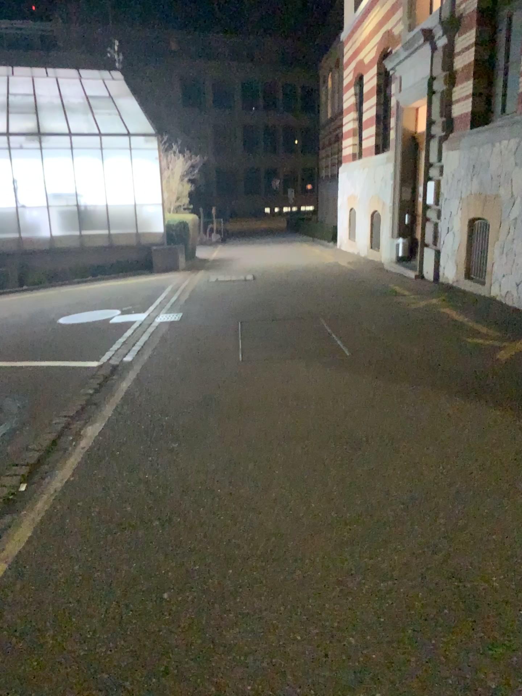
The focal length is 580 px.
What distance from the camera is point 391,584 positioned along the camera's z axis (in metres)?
2.33

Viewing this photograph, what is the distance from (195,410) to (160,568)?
2.00 metres

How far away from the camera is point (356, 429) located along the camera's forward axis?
3.96m

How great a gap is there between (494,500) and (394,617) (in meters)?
1.07

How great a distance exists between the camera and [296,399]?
181 inches

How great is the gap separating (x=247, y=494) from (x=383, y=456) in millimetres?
911

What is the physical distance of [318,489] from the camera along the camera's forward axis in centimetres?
315

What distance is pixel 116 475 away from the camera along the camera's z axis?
347 cm

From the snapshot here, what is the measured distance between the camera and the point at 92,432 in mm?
4195

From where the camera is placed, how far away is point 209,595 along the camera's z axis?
2.33 m

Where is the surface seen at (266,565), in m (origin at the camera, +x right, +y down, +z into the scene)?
(0.03, 0.97, 2.50)

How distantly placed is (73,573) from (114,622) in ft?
1.36

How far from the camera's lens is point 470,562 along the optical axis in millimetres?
2445

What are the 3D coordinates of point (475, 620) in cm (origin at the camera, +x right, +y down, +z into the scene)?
(79, 102, 212)

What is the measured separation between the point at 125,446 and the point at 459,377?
2.78 m

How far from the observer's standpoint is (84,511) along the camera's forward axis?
10.0 ft

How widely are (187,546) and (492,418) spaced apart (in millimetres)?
2363

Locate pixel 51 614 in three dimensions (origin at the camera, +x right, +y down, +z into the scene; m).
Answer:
(-0.82, 1.07, 2.27)
